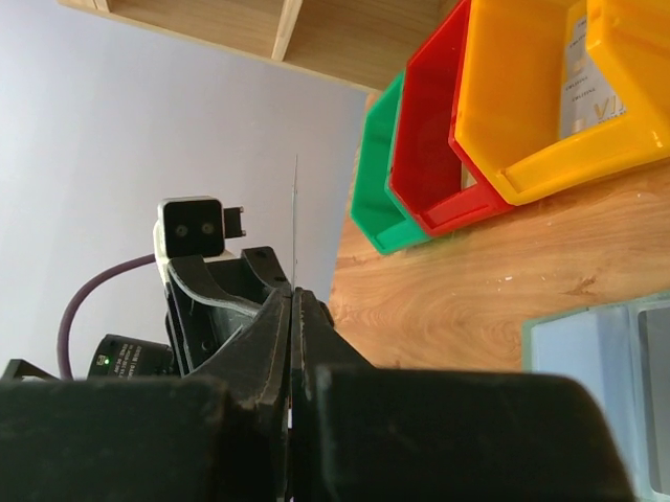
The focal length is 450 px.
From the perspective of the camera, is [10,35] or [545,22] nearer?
[545,22]

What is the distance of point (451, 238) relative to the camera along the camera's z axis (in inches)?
18.55

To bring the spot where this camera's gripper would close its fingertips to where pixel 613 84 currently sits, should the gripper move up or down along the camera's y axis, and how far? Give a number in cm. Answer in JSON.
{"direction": "up", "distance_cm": 9.7}

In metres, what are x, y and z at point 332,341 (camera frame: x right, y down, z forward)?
(-0.001, 0.020, 0.099)

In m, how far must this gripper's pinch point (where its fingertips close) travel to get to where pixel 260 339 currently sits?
0.050

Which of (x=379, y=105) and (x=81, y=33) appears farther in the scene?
(x=81, y=33)

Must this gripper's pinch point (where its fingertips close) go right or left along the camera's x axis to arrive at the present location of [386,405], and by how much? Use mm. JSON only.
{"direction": "right", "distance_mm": 25}

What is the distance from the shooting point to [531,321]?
1.084 ft

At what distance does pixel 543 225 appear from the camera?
0.345 m

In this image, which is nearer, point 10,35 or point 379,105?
point 379,105

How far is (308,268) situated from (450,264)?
1.527 ft

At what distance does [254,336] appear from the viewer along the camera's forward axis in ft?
0.329

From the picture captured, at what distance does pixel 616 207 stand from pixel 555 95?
10.9 centimetres

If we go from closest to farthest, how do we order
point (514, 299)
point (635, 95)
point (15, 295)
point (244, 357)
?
1. point (244, 357)
2. point (635, 95)
3. point (514, 299)
4. point (15, 295)

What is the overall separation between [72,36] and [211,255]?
2.549ft

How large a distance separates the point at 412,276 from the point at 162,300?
19.48 inches

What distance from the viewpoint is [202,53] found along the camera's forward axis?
883 mm

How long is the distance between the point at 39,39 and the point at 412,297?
2.748 feet

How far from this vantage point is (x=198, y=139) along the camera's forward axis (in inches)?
33.92

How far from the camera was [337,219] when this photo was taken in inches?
36.18

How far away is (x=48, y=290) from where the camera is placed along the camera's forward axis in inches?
29.87

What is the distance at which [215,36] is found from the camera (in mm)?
547

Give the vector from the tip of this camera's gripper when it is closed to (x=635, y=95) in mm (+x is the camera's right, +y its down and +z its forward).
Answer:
(162, -90, 76)

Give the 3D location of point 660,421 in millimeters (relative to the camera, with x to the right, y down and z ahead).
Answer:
(153, 81, 227)

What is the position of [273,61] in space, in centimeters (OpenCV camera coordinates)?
(-7.9, -24.4, 56.9)

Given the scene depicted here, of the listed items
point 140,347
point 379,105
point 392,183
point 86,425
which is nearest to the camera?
point 86,425

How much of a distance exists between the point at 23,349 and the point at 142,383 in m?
0.897
